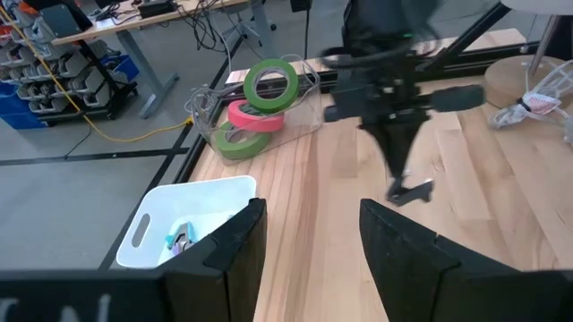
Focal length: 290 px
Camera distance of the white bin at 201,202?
49.2cm
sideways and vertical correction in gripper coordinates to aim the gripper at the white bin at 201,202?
15.9cm left; 17.5cm down
